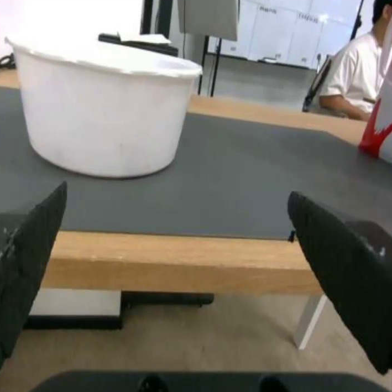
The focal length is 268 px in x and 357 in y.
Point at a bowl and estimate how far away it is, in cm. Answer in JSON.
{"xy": [103, 113], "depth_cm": 26.2}
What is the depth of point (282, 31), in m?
2.699
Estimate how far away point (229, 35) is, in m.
1.727
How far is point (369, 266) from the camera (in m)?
0.081
